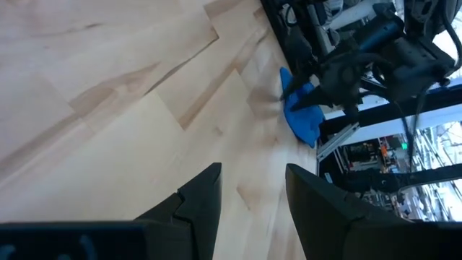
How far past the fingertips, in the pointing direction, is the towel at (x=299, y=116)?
34.9 cm.
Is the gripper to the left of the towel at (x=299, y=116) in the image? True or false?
True.
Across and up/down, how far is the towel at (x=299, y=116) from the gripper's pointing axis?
Right by 12.1 cm; down by 7.3 cm.
